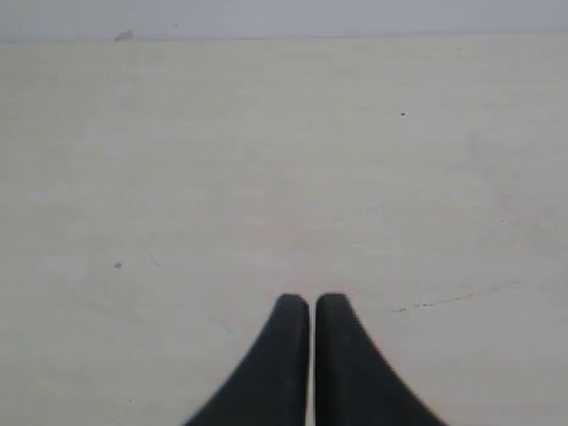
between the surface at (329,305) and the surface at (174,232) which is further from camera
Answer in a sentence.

It's the surface at (174,232).

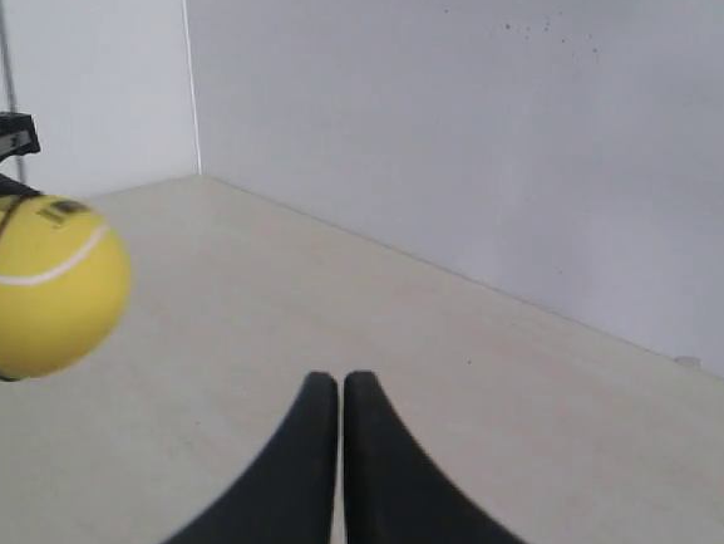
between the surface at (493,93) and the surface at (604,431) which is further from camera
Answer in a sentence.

It's the surface at (493,93).

